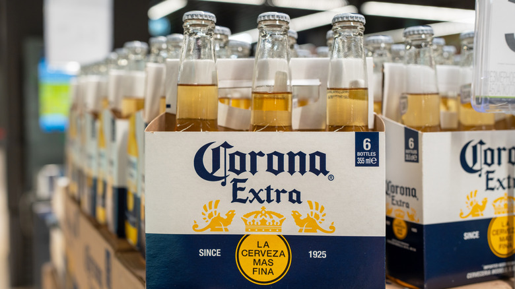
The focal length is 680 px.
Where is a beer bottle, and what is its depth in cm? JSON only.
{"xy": [198, 75], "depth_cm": 61.8}
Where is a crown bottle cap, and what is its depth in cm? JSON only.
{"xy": [199, 16], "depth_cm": 60.2}
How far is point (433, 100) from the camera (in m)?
0.665
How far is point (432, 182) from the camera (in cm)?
62.8
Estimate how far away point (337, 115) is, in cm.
61.2
